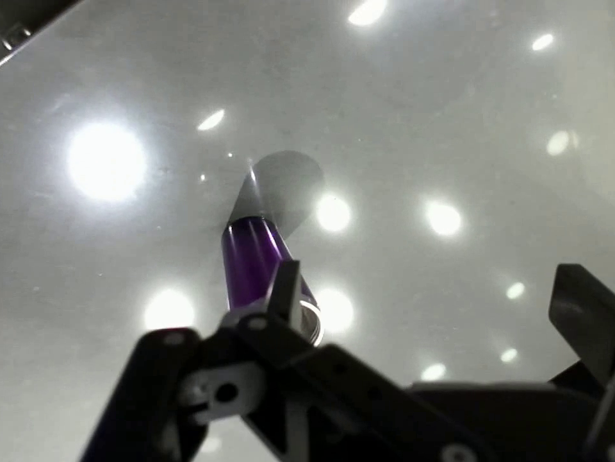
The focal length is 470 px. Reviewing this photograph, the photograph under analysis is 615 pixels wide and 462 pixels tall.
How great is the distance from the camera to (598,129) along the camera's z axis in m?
0.593

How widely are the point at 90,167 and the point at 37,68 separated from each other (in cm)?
9.4

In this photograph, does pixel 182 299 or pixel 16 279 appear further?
pixel 182 299

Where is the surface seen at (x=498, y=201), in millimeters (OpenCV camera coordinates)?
(256, -40, 612)

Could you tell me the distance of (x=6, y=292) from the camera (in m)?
0.511

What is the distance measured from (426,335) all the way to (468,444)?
2.287ft

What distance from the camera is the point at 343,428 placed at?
83mm

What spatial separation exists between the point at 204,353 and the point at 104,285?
0.470 metres

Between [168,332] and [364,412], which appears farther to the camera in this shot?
[168,332]

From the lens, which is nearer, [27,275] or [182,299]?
[27,275]

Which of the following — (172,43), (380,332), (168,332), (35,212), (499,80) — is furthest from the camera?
(380,332)

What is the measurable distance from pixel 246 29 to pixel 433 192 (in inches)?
11.59

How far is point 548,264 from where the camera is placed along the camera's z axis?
0.712 m

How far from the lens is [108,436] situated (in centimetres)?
8.2

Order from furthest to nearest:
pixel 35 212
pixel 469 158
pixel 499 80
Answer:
pixel 469 158 > pixel 499 80 > pixel 35 212

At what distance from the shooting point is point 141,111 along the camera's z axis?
44.6 cm

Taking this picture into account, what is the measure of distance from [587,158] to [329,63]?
0.393 meters

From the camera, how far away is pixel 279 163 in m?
0.511

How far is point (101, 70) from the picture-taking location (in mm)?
419

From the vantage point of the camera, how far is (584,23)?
51.3 cm

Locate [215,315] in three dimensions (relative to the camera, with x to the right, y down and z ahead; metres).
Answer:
(-0.114, 0.106, 0.601)

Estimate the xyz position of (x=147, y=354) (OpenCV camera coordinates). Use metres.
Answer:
(-0.034, 0.026, 0.103)

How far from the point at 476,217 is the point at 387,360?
10.79 inches
